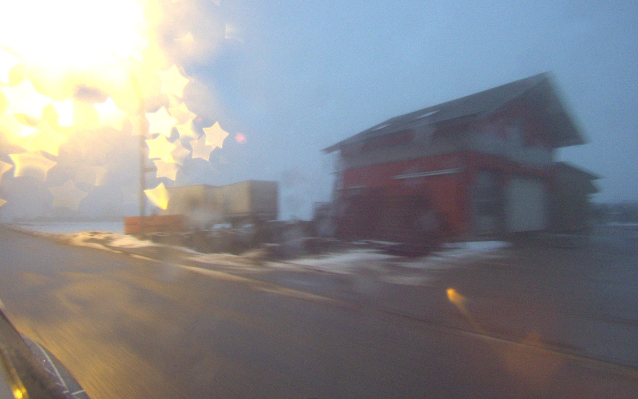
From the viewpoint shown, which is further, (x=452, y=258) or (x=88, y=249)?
(x=88, y=249)

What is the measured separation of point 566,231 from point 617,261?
12081 millimetres

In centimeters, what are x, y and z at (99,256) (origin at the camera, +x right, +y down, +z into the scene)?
(-630, 166, 973)

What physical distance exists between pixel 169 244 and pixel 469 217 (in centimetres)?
1221

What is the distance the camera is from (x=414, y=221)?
35.2 ft

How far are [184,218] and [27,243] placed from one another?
6118 millimetres

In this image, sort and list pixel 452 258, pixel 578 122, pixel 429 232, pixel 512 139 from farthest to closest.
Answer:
1. pixel 578 122
2. pixel 512 139
3. pixel 429 232
4. pixel 452 258

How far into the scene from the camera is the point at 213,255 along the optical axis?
1477 centimetres

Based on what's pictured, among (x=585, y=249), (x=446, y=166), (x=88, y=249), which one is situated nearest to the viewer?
(x=585, y=249)

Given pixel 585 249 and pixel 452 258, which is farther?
pixel 585 249

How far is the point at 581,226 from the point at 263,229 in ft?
63.5

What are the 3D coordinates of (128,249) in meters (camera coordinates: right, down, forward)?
(-6.14, 1.64, 10.96)

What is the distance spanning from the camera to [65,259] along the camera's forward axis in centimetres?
911

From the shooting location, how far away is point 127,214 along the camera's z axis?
49.4ft

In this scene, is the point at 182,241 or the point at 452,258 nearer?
the point at 452,258

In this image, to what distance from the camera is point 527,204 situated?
17.2m

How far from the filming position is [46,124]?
2.21 metres

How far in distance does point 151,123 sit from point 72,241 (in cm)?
1346

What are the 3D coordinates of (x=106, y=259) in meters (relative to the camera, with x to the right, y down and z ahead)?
(-5.68, 1.62, 9.09)

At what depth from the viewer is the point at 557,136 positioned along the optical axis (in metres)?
18.7

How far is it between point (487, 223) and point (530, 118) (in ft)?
21.0

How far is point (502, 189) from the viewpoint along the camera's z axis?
15308 mm

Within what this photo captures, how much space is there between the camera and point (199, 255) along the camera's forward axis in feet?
44.8
